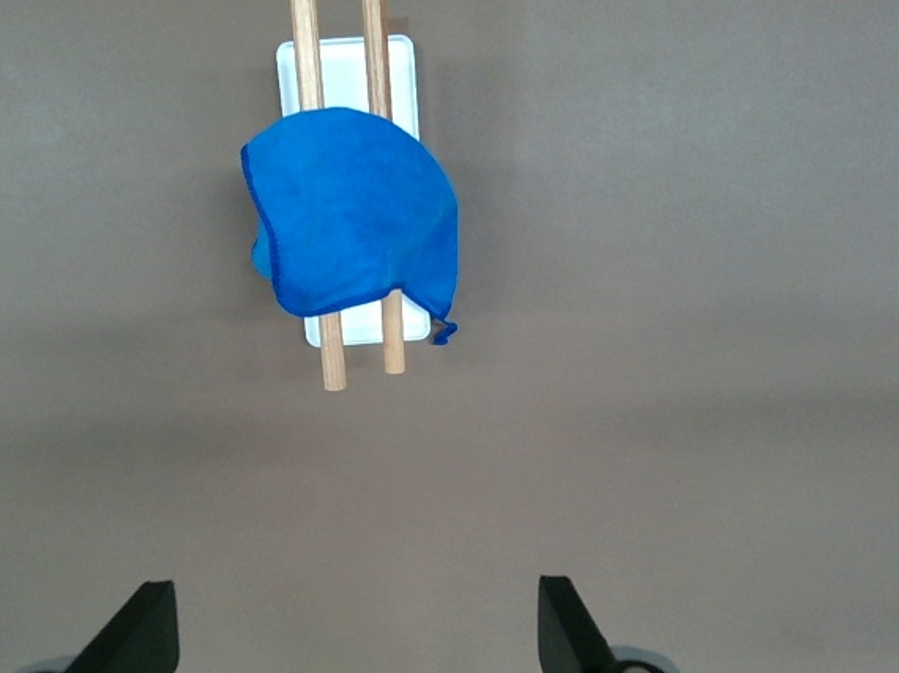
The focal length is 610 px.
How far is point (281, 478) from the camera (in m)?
0.556
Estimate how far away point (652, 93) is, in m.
0.487
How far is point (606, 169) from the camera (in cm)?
50.0
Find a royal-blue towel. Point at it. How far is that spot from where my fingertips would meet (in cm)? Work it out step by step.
Where the fingertips would meet: pixel (360, 589), depth ≈ 16.4 cm
Royal-blue towel: pixel (354, 200), depth ≈ 34.6 cm
Forward = object depth - fingertip depth = 34.6 - 16.4 = 18.2 cm
Right of the fingertips ≈ -1.5 cm
Down from the fingertips ≈ -15.1 cm
Straight-line distance = √(forward² + right² + down²) = √(18.2² + (-1.5)² + (-15.1)²) = 23.7 cm
